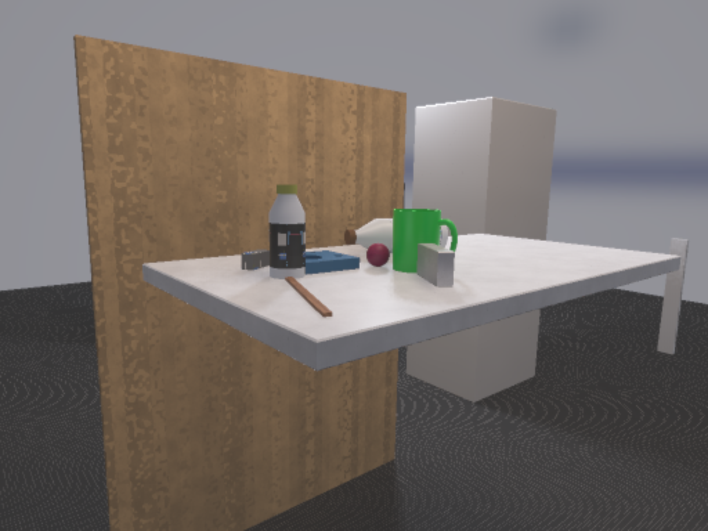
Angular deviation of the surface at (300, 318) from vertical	90 degrees
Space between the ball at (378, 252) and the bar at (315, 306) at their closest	15.8cm
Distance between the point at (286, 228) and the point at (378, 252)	17.5cm
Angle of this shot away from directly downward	80 degrees
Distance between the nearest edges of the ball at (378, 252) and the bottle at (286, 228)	12.1cm
